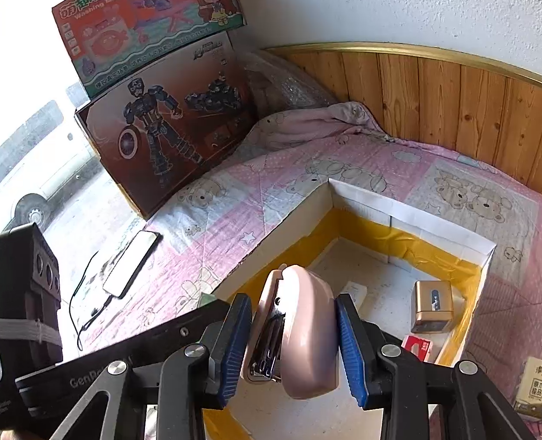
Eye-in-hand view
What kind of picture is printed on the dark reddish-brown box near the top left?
A robot-like figure

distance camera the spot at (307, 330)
0.098 m

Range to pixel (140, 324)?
0.405 m

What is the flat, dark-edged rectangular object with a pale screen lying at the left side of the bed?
It looks like a smartphone.

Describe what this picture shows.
A black robotic gripper holds a shiny pink object above an open white box with a yellow-orange inner band, on a bed with a patterned pink sheet, with large printed boxes behind.

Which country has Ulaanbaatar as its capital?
Mongolia

